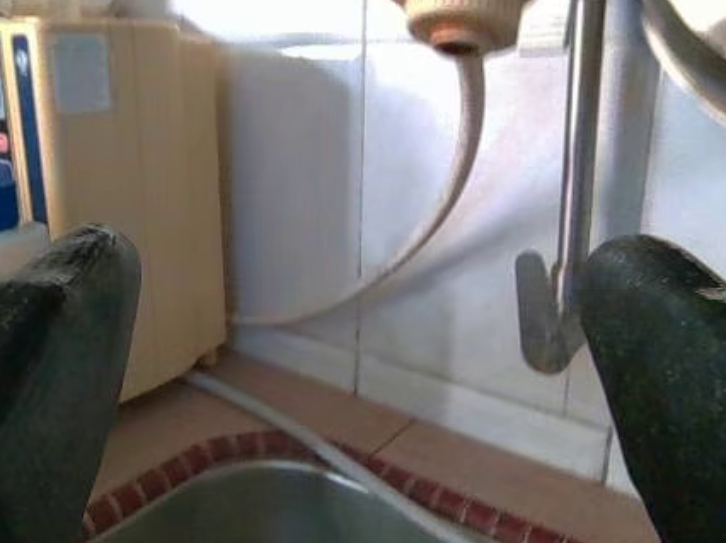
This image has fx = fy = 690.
What's the spatial distance between the beige appliance at 79,169 and the spot at pixel 534,409 (centimetres)?

33.5

Of the two, the spot at pixel 183,225 and the beige appliance at 79,169, which is closest to the camera?

beige appliance at 79,169

how far between the spot at pixel 34,58 and the spot at pixel 430,155
[centimetres]

25.7

what is distance of the spot at pixel 34,58 to the camera
[centimetres]

39.2

Determine whether the spot at pixel 534,409 is positioned farther from the camera than the spot at pixel 7,297.

Yes

